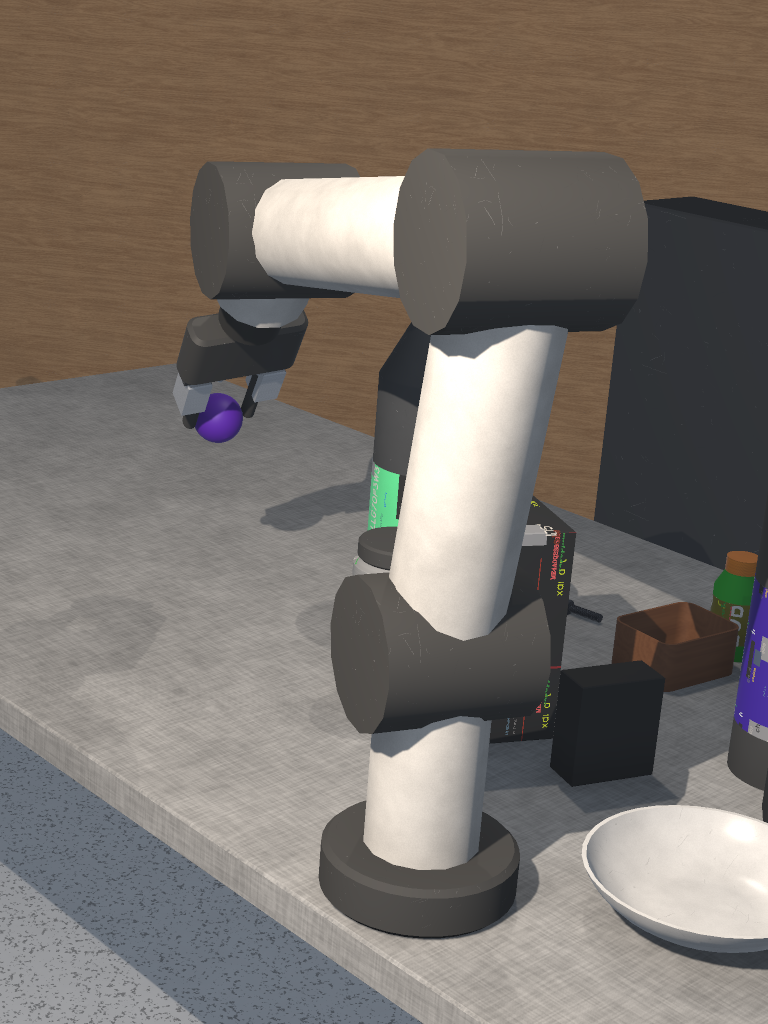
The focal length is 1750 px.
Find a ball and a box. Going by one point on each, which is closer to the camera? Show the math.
Ball: at (220, 419), depth ~ 148.3 cm
Box: at (606, 722), depth ~ 129.2 cm
Depths: 129.2 < 148.3
Answer: box
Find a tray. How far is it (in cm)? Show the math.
Location: (682, 657)
Edges: (614, 639), (734, 654)
Size in pixels = sqrt((734 - 614)**2 + (654 - 639)**2) = 121 px
Real size ~ 10.5 cm
Distance from the camera = focal length * real size / size in pixels = 1750 * 10.5 / 121 = 151.9 cm
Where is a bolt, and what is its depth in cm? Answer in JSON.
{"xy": [583, 612], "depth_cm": 161.0}
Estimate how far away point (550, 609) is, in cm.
133.4
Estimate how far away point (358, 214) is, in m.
1.070
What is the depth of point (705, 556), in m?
3.359
